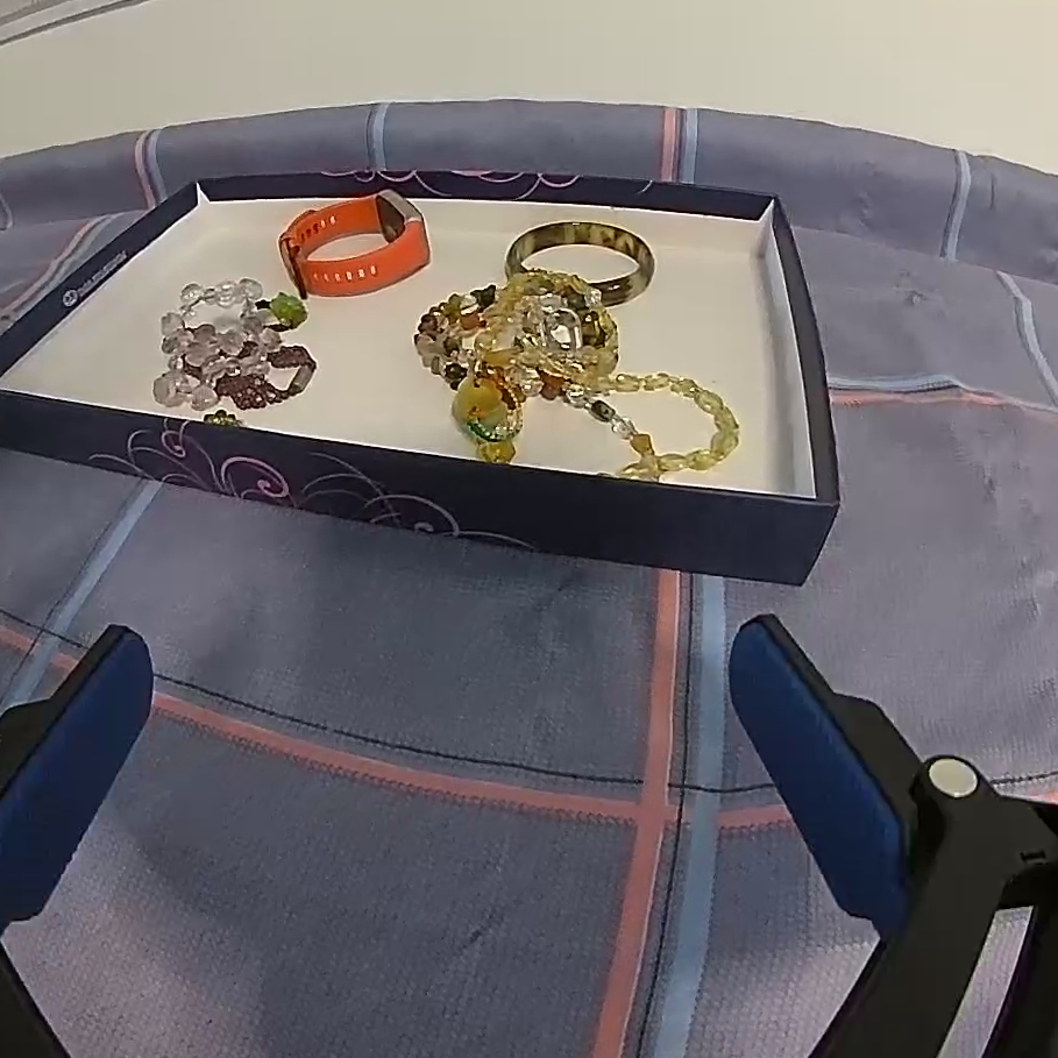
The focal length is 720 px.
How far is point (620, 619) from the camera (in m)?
0.167
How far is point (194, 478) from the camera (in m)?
0.213
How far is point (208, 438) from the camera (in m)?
0.195
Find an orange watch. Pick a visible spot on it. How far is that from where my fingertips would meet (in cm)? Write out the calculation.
Where the fingertips would meet: pixel (443, 629), depth ≈ 12.9 cm
Orange watch: pixel (384, 217), depth ≈ 31.9 cm
Ahead = object depth − fingertip depth = 31.9 − 12.9 = 19.0 cm
Right of the fingertips ≈ -2.5 cm
Down from the fingertips ≈ -13.6 cm
Straight-line distance = √(ahead² + right² + down²) = √(19.0² + (-2.5)² + (-13.6)²) = 23.5 cm
